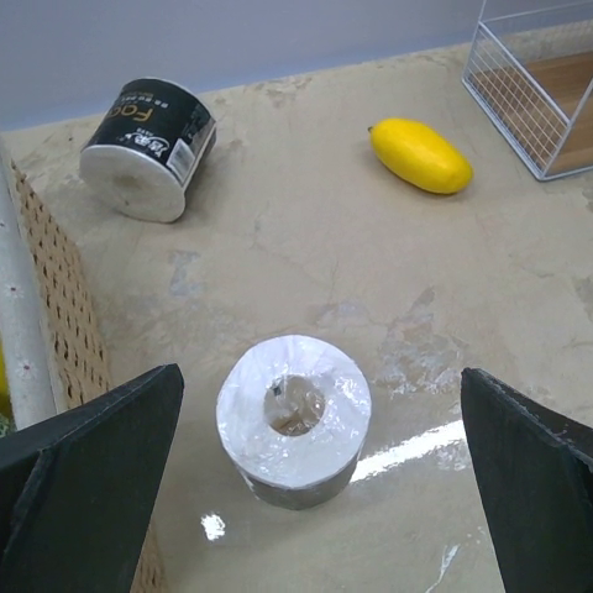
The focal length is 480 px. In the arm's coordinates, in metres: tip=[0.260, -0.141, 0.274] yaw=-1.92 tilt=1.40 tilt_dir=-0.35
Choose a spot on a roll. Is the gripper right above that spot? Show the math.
Roll: at (293, 414)
Going straight down, the gripper lands at: (321, 489)
Error right in the image ≈ -0.019 m
Error up in the image ≈ 0.042 m
Image right, in the arm's axes = (cos(yaw), sin(yaw)) = (cos(-1.92), sin(-1.92)) = (-0.342, -0.940)
Image up, in the arm's axes = (-sin(yaw), cos(yaw)) = (0.940, -0.342)
Move = error right × image right + error up × image up = -0.019 × (-0.342, -0.940) + 0.042 × (0.940, -0.342) = (0.046, 0.003) m
Target = tip + move = (0.260, -0.141) + (0.046, 0.003) = (0.306, -0.138) m
Distance to move = √(0.046² + 0.003²) = 0.046 m
Lined up (within 0.02 m)? 0.046 ≥ 0.02, so no
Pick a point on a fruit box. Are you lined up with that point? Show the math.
Fruit box: at (51, 340)
Going straight down, the gripper lands at: (321, 489)
Error right in the image ≈ -0.155 m
Error up in the image ≈ 0.066 m
Image right, in the arm's axes = (cos(yaw), sin(yaw)) = (cos(-1.92), sin(-1.92)) = (-0.342, -0.940)
Image up, in the arm's axes = (-sin(yaw), cos(yaw)) = (0.940, -0.342)
Move = error right × image right + error up × image up = -0.155 × (-0.342, -0.940) + 0.066 × (0.940, -0.342) = (0.115, 0.123) m
Target = tip + move = (0.260, -0.141) + (0.115, 0.123) = (0.375, -0.018) m
Distance to move = √(0.115² + 0.123²) = 0.168 m
Lined up (within 0.02 m)? 0.168 ≥ 0.02, so no
